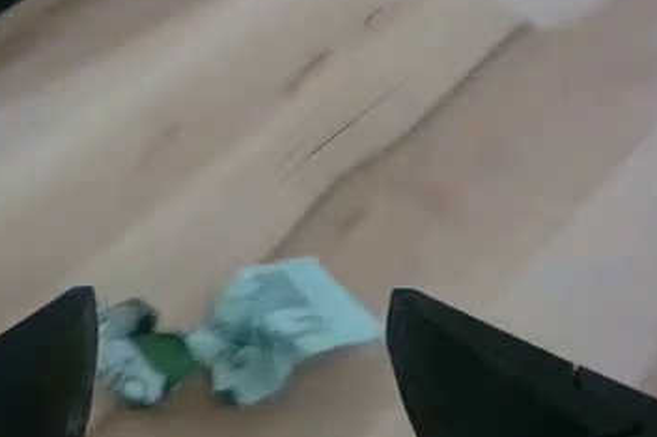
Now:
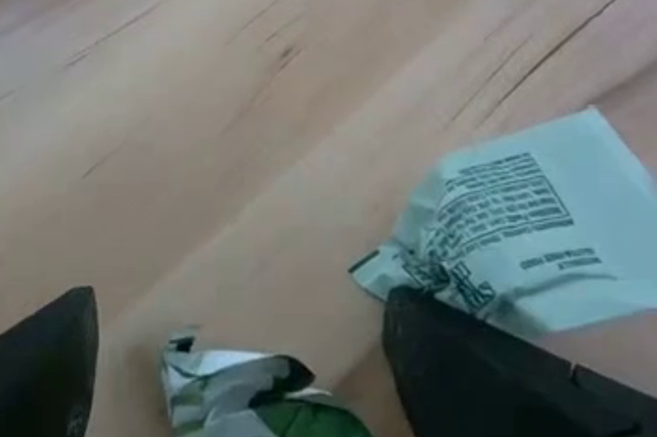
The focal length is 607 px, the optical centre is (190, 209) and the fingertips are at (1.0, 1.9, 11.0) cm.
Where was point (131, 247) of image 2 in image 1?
[61, 250]
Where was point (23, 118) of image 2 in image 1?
out of view
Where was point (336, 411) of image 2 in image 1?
[175, 338]
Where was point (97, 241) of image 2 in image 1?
[40, 246]
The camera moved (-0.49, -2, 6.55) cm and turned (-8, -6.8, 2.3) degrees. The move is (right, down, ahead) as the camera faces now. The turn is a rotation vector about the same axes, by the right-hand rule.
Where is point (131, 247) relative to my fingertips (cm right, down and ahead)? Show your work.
In image 1: (61, 250)
Lens distortion: small
Corrected for the turn = (61, 250) rotated by (8, 6.8, -2.3) degrees = (135, 169)
Parallax in y = 169 - 247 = -78 px
Pixels from centre = 169 - 209 = -40 px
Depth = (focal length * move down - pixels from centre * move ahead) / parallax = (607 * (-2) - (-40) * 6.55) / (-78) = (-1214 - (-262)) / (-78) = -952 / (-78) = 12.2 cm
Right of the camera = (x - centre x) * depth / focal length = (131 - 190) * 12.2 / 607 = -1.2 cm
Down from the camera = (y - centre y) * depth / focal length = (247 - 209) * 12.2 / 607 = 0.8 cm
From the fingertips = (right, down, depth) - fingertips = (-1.2, 0.8, 12.2) - (1.0, 1.9, 11.0) = (-2.2, -1.1, 1.2) cm
Would the fingertips close on that exact spot? no
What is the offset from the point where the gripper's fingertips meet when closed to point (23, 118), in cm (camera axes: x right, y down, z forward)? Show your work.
In image 1: out of view, so can't triangulate
Estimated depth: about 12.8 cm
Right of the camera = (x - centre x) * depth / focal length = (23 - 190) * 12.8 / 607 = -3.5 cm
Down from the camera = (y - centre y) * depth / focal length = (118 - 209) * 12.8 / 607 = -1.9 cm
From the fingertips = (right, down, depth) - fingertips = (-3.5, -1.9, 12.8) - (1.0, 1.9, 11.0) = (-4.5, -3.8, 1.8) cm
Would the fingertips close on that exact spot? no
